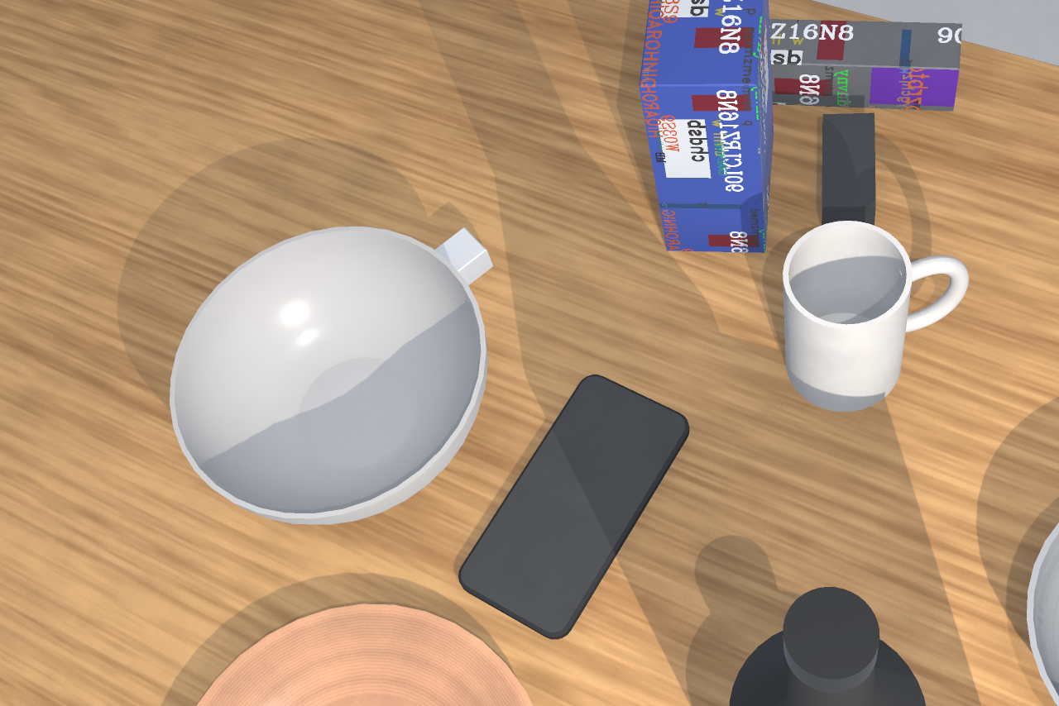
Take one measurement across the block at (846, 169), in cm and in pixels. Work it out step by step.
True size: about 3.1 cm
Edge pixels: (822, 169), (874, 169)
Apparent size = 874 - 822 = 52 px
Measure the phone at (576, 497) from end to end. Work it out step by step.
True size: about 15.2 cm
Edge pixels: (506, 614), (639, 394)
Apparent size = sqrt((639 - 506)^2 + (614 - 394)^2) = 257 px
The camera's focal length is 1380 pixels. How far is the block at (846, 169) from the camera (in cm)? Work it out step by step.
Depth = focal length * true size / apparent size = 1380 * 3.1 / 52 = 82.3 cm
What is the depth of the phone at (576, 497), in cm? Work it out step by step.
Depth = focal length * true size / apparent size = 1380 * 15.2 / 257 = 81.6 cm
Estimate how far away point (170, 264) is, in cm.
93.1
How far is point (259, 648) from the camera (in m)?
0.767
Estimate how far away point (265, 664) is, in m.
0.766
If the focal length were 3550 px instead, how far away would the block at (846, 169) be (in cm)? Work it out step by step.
Depth = focal length * true size / apparent size = 3550 * 3.1 / 52 = 211.6 cm
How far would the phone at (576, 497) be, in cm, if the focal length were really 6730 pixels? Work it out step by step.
Depth = focal length * true size / apparent size = 6730 * 15.2 / 257 = 398.0 cm
